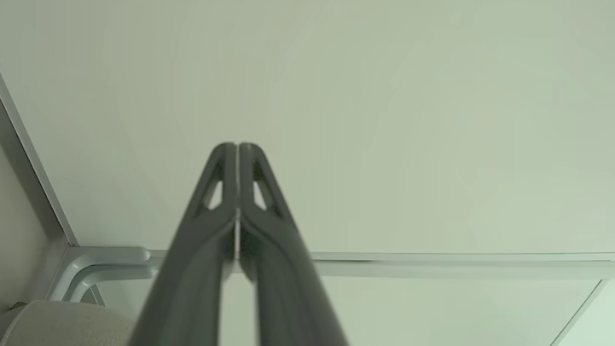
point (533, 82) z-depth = 632 millimetres
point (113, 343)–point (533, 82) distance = 717 millimetres
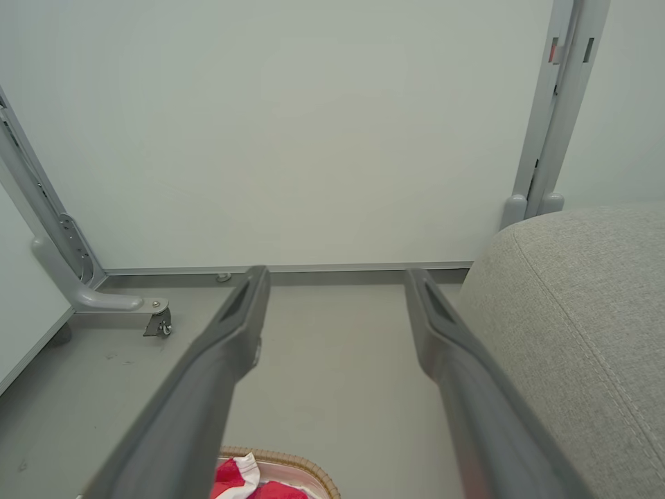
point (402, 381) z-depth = 608 millimetres
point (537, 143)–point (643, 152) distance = 191 millimetres
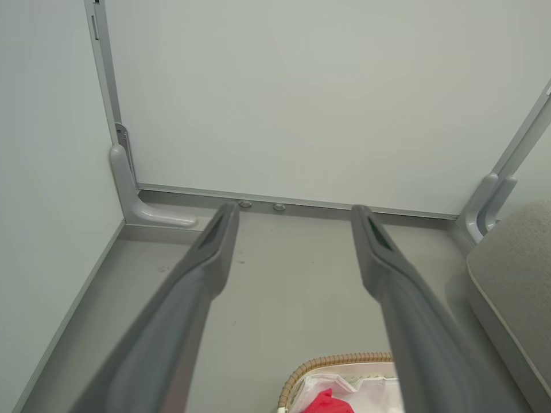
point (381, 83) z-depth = 582 millimetres
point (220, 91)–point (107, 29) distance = 228 millimetres
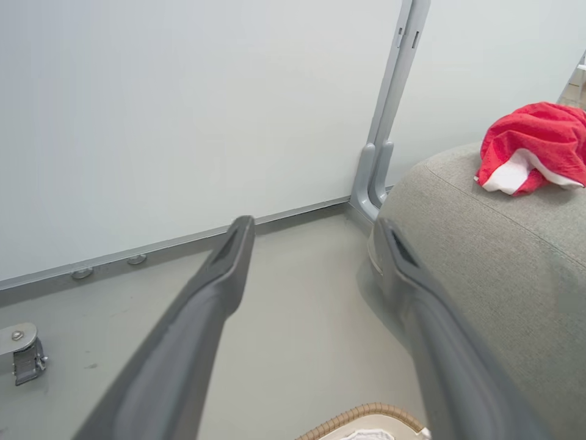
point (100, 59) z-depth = 393 millimetres
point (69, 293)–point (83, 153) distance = 308 millimetres
